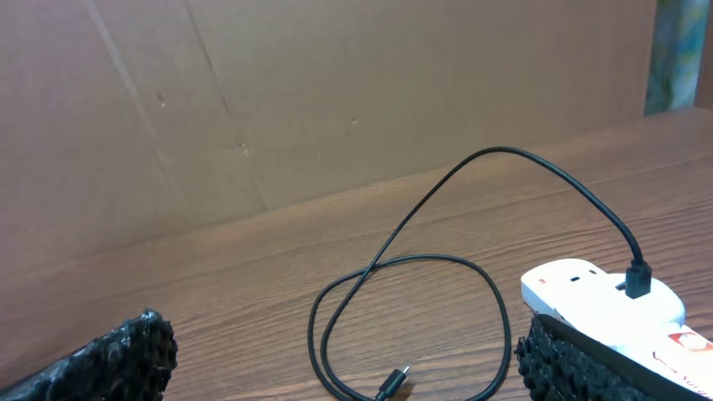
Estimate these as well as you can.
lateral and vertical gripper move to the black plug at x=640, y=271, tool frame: 7.1 in right, then 2.5 in down
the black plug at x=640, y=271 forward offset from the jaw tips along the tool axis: 4.5 in
